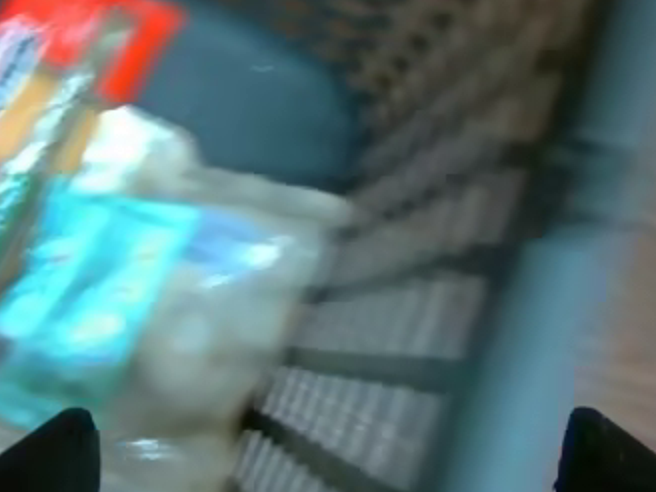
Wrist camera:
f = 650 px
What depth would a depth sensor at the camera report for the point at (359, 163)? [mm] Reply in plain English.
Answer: 395 millimetres.
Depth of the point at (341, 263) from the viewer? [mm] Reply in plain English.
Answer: Roughly 342 millimetres from the viewpoint.
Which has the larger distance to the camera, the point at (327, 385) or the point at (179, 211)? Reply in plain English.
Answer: the point at (179, 211)
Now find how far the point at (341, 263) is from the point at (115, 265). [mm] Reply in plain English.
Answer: That's roughly 118 millimetres.
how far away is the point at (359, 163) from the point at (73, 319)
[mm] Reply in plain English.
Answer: About 184 millimetres.
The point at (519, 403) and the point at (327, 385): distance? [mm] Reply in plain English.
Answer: About 130 millimetres apart.
